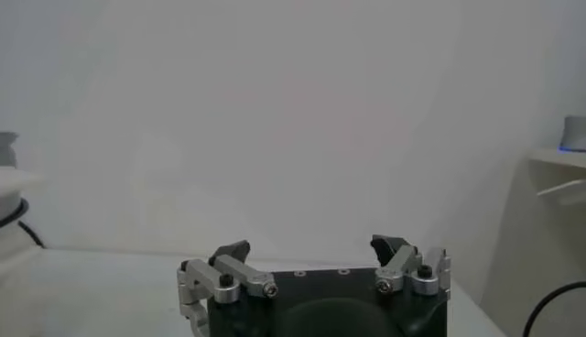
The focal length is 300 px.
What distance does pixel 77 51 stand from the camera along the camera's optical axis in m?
0.48

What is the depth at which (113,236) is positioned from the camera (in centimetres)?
53.8

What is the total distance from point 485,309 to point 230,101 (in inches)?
22.68

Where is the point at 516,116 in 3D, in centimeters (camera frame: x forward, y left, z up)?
(47.4, -34.7, 8.7)

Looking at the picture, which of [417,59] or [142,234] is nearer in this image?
[417,59]

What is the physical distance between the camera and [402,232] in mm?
520

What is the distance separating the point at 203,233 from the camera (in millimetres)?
533

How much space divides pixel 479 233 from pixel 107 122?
0.65m

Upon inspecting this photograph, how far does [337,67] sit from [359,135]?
0.11 m

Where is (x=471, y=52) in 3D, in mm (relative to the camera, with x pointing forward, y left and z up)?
(456, -265, 181)

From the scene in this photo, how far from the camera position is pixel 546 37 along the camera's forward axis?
1.475 ft

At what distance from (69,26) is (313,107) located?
40.2 cm

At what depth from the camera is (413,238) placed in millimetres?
522

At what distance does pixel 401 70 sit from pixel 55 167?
23.43 inches

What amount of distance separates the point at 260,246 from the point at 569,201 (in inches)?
19.35

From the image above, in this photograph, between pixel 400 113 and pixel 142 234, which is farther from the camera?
pixel 142 234

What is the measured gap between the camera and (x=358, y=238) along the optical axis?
0.53 metres

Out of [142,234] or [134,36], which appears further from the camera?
[142,234]

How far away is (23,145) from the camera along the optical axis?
509 millimetres

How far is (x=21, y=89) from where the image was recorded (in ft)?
1.61

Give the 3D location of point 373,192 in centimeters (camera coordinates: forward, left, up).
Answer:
(50.7, -12.8, -3.5)
